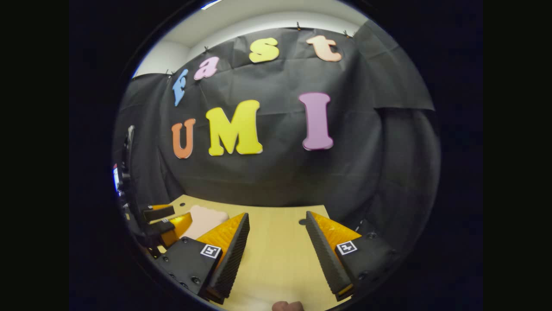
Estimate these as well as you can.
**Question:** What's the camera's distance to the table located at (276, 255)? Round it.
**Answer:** About 0.47 meters.

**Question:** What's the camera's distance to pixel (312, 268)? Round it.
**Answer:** About 0.38 meters.

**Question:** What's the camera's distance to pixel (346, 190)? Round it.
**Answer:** About 0.72 meters.

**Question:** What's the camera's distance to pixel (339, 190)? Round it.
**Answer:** About 0.72 meters.

